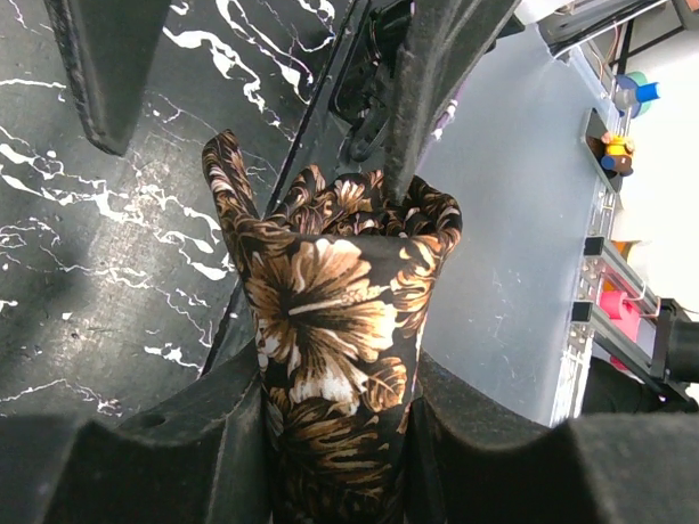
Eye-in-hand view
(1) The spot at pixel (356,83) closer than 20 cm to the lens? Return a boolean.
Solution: False
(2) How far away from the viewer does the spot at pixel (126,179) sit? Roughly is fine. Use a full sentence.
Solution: From the lens, the spot at pixel (126,179) is about 32 cm away.
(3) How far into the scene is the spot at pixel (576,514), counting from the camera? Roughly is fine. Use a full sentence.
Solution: The camera sees the spot at pixel (576,514) at a depth of 3 cm.
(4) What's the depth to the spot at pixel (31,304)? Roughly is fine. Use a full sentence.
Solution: From where the picture was taken, the spot at pixel (31,304) is about 28 cm away.
